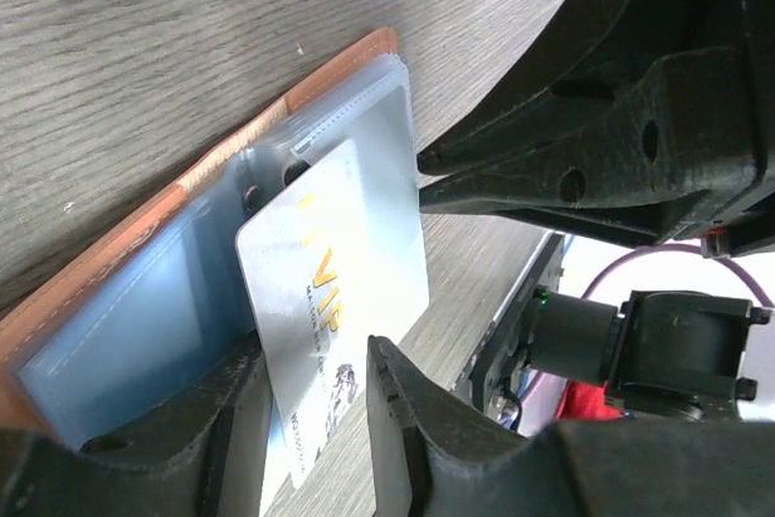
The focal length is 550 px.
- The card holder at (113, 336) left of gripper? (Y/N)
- Y
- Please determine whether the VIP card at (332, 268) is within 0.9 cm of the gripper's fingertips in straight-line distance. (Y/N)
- N
